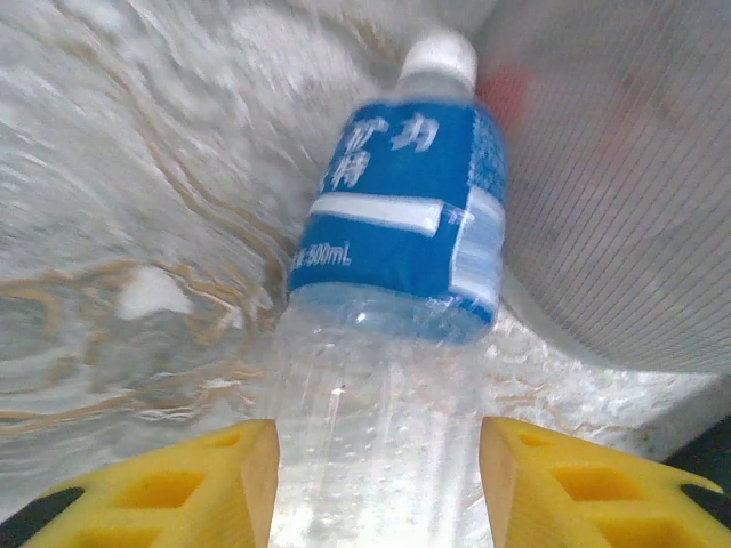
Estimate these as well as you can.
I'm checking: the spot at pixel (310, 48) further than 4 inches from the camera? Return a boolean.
True

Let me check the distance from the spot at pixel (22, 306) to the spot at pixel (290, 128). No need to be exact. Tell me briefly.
My estimate is 4 inches.

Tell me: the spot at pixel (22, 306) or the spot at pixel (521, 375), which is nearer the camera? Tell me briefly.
It's the spot at pixel (22, 306).

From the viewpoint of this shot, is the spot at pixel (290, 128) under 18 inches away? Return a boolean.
True

